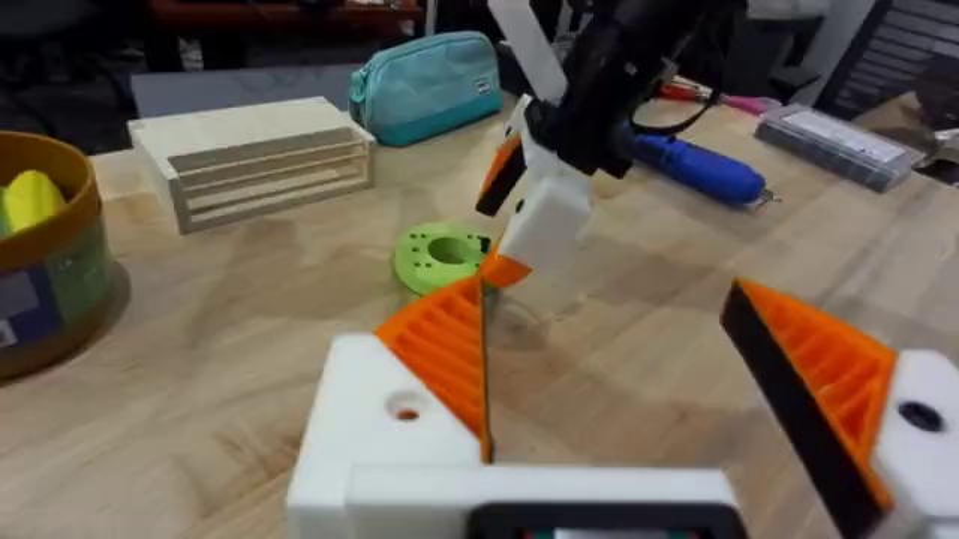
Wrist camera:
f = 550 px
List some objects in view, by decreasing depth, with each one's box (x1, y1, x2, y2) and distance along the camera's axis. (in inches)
teal pencil case: [349, 31, 502, 147]; 24.6 in
blue screwdriver: [620, 129, 776, 207]; 23.9 in
wooden box: [127, 97, 375, 234]; 18.1 in
green plastic disc: [394, 223, 490, 295]; 17.2 in
yellow object: [3, 171, 66, 232]; 12.7 in
brown round container: [0, 132, 112, 379]; 11.8 in

